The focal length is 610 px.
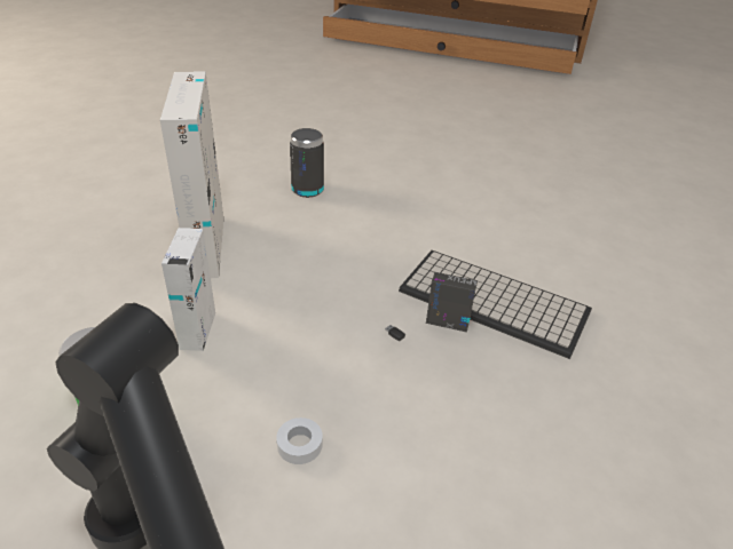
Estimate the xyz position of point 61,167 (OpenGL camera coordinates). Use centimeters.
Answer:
(-67.1, 23.5, -134.9)

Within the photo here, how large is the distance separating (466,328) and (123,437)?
0.630 metres

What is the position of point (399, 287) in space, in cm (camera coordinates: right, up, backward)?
(5.6, -2.3, -105.8)

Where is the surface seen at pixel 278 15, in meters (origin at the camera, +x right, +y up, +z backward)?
(-0.326, 0.966, -2.285)

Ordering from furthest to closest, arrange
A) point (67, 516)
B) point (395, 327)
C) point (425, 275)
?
point (425, 275)
point (395, 327)
point (67, 516)

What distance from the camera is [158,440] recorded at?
18.15 inches

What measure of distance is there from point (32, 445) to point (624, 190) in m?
1.236

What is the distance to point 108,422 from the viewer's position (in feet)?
1.550

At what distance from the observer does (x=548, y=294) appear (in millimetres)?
1051

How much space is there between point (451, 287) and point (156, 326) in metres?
0.541

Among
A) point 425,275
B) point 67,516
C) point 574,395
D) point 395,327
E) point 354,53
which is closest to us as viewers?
point 67,516

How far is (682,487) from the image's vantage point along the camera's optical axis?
785 mm

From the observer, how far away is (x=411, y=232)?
1.209 metres

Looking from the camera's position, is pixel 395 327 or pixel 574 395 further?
pixel 395 327

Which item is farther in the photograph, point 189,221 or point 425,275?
point 425,275

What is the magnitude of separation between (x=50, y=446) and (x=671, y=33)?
2498 mm

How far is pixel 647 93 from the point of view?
183.5 centimetres

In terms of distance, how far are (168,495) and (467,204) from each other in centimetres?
97.7

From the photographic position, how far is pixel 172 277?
84.6 cm

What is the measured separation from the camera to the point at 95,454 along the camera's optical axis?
588 mm

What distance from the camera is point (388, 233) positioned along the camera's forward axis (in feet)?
3.945

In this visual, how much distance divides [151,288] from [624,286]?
833 mm

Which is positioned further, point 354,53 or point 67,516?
point 354,53
